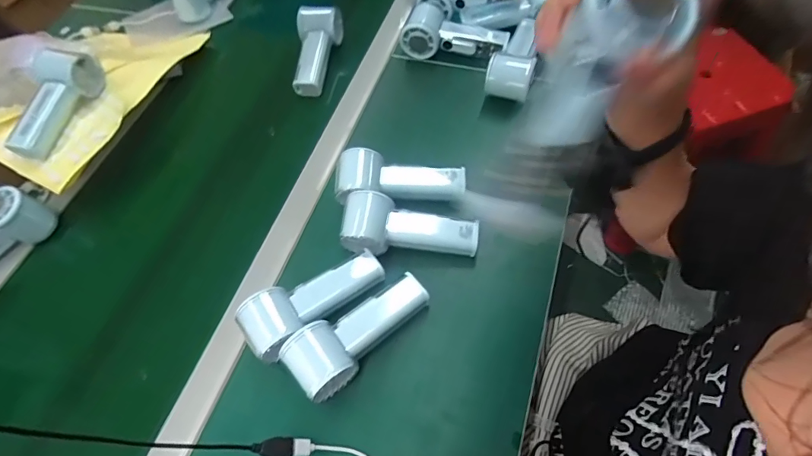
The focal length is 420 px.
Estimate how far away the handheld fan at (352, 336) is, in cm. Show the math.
Edge pixels: (294, 379), (418, 281)
Real size ≈ 15.8 cm
Apparent size = √((418 - 294)² + (379 - 281)²) = 158 px
Distance from the camera = focal length × real size / apparent size = 420 × 15.8 / 158 = 42.0 cm
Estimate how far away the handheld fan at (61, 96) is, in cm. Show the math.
Edge pixels: (75, 51), (40, 160)
Real size ≈ 14.8 cm
Apparent size = √((75 - 40)² + (160 - 51)²) = 114 px
Distance from the camera = focal length × real size / apparent size = 420 × 14.8 / 114 = 54.5 cm
